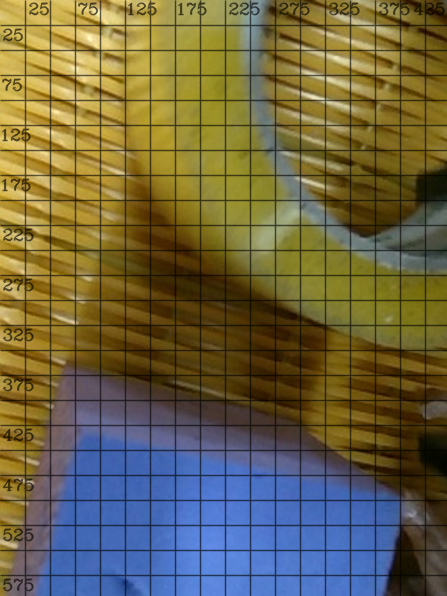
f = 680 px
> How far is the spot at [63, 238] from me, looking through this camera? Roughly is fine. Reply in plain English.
Looking through the camera, the spot at [63, 238] is about 16 centimetres away.
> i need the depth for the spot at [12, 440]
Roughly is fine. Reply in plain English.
Along the camera's viewing axis, the spot at [12, 440] is 16 centimetres out.
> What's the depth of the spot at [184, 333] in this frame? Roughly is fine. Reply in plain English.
From where the picture was taken, the spot at [184, 333] is about 17 centimetres away.
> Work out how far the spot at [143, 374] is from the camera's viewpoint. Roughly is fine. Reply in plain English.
From the lens, the spot at [143, 374] is about 17 centimetres away.
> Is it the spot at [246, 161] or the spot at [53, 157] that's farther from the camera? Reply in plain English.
Checking the spot at [246, 161] against the spot at [53, 157], the farther from the camera turns out to be the spot at [53, 157].
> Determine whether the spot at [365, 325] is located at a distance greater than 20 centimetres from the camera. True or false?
false
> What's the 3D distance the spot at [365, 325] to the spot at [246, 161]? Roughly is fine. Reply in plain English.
The direct distance between the spot at [365, 325] and the spot at [246, 161] works out to 4 centimetres.
